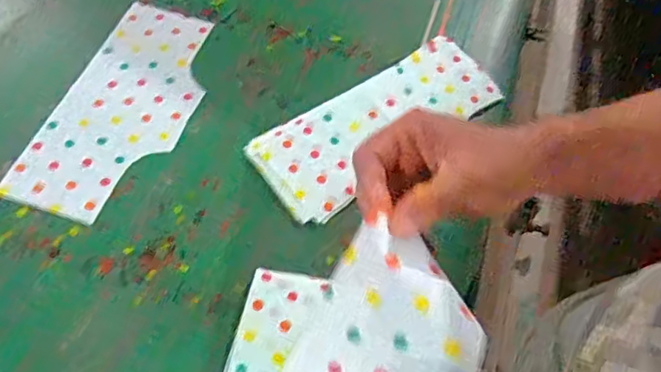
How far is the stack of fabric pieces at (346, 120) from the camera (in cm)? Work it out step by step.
Opposite edges: (272, 193), (469, 56)
True span ≈ 26.9 cm
Span in pixels = √((469 − 272)² + (193 − 56)²) = 240 px
Focal length ≈ 560 px
Distance from the camera = focal length × true span / span in pixels = 560 × 26.9 / 240 = 62.8 cm
